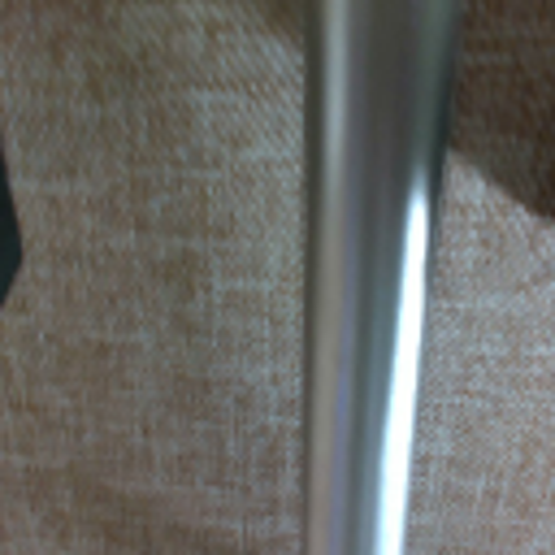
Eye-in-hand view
Operator: how far away is pixel <6, 435> from the camera in this shot
(Unit: cm) Roughly is fine. Write numbers in words.
Robot: Nine centimetres.
Operator: depth of pixel <36, 427>
(Unit: cm) Roughly is fine. Write numbers in words.
Robot: Nine centimetres.
